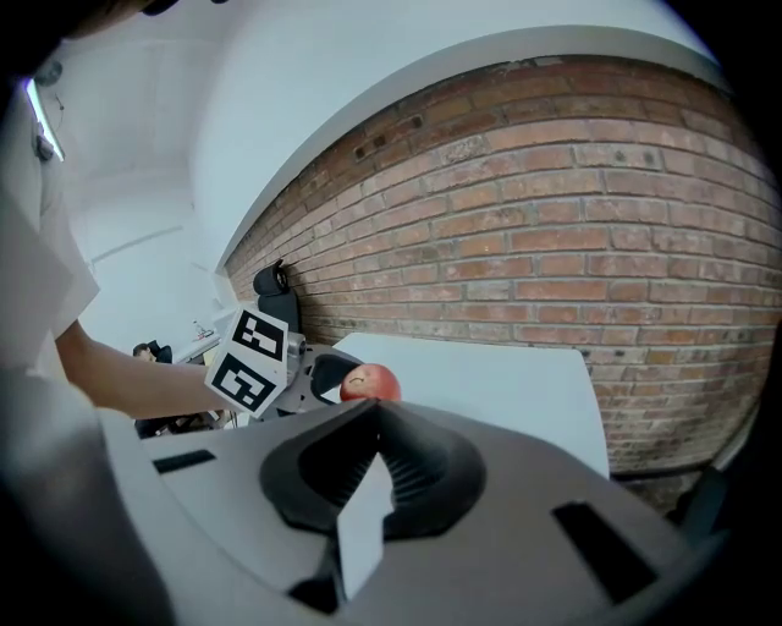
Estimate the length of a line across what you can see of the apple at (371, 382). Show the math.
Actual span ≈ 7.0 cm
Edge pixels: (342, 382), (397, 382)
Span in the image = 397 - 342 = 55 px
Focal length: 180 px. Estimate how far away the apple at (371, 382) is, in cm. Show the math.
Distance = focal length · actual span / span in the image = 180 · 7.0 / 55 = 22.9 cm
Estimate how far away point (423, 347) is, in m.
0.566
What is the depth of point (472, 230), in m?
0.396
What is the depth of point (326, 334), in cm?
92.6
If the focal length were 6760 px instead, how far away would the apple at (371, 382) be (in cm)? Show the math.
Distance = focal length · actual span / span in the image = 6760 · 7.0 / 55 = 860.4 cm
